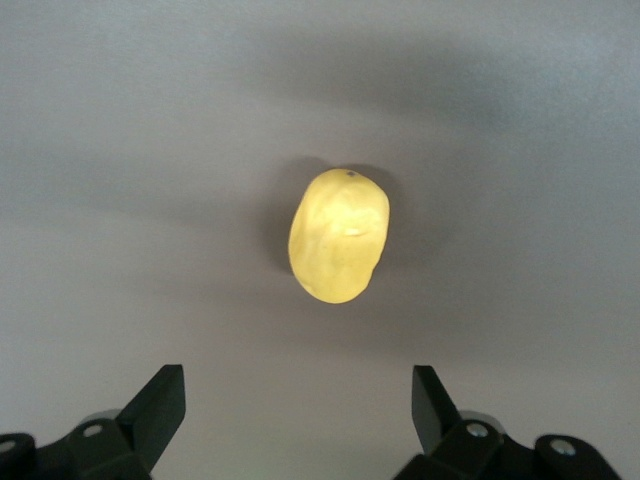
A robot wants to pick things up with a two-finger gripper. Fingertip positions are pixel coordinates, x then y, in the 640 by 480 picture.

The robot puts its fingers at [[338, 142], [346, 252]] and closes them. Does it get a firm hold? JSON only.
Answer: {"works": false, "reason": "finger_hits_object"}

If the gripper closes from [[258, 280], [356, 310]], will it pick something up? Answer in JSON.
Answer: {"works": false, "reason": "misses"}

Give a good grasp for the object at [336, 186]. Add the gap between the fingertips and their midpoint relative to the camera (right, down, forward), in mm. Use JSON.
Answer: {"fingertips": [[275, 214], [392, 243]], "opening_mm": 74, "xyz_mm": [7, -9, 236]}

